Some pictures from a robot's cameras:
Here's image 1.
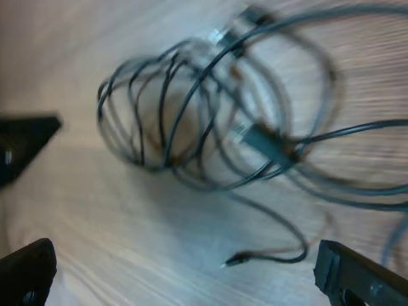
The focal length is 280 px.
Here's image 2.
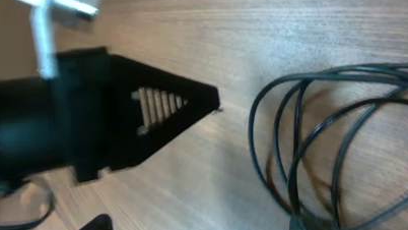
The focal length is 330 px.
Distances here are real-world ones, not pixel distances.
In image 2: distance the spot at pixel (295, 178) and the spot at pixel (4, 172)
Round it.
~7 inches.

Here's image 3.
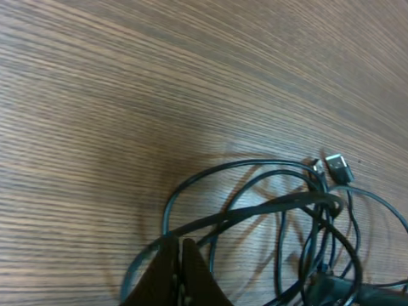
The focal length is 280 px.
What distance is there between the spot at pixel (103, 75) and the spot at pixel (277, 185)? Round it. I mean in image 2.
~6 inches.

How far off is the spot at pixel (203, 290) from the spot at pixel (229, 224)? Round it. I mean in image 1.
~3 inches.

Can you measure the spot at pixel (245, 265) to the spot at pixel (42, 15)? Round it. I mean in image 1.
~19 inches.

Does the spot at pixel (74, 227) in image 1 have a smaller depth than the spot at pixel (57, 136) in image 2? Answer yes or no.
No.

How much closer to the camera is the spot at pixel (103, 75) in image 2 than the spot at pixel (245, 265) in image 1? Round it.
3 inches.

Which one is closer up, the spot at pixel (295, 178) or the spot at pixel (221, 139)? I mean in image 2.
The spot at pixel (295, 178).

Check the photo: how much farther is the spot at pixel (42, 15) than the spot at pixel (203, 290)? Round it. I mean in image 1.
~6 inches.

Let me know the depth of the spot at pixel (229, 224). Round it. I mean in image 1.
~10 inches.

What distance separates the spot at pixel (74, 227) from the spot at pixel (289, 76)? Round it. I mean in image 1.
~16 inches.

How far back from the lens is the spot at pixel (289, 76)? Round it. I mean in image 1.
~8 inches.

